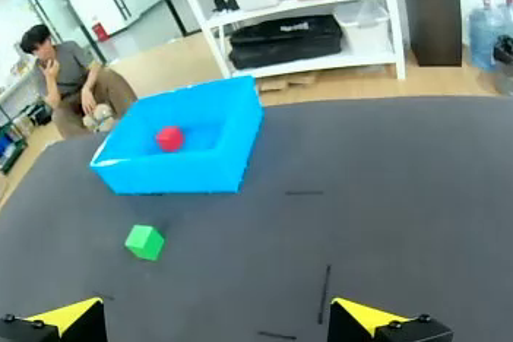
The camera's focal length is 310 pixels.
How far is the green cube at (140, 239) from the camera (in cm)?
36.9
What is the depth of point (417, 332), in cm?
6.9
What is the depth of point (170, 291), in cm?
32.7
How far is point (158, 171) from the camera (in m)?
0.393
